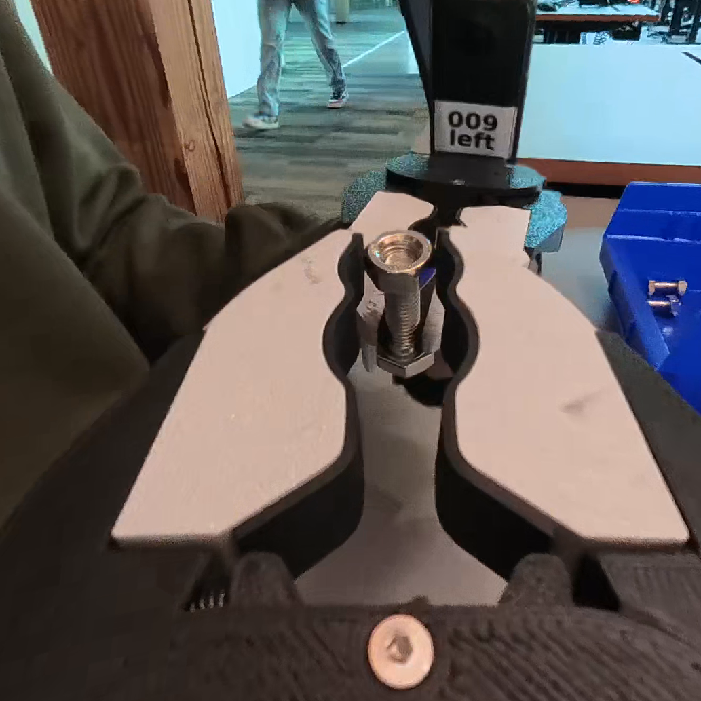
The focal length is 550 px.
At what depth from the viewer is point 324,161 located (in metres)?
3.038

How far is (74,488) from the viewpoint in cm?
7.5

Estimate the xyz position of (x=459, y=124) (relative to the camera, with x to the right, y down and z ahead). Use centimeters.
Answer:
(5.4, -11.1, 24.8)

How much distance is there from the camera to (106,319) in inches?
11.86

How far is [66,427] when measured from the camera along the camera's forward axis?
0.924 ft

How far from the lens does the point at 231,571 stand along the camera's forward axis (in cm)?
7.0

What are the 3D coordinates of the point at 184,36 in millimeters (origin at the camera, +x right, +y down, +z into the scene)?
(-230, -445, 730)

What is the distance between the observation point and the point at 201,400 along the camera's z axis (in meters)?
0.085

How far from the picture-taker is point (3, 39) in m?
0.289

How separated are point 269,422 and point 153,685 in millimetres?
33

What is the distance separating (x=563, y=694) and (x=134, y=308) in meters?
0.356

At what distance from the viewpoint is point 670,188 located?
442mm

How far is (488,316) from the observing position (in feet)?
0.316

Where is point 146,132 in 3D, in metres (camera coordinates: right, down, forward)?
(-0.282, -0.313, 0.757)
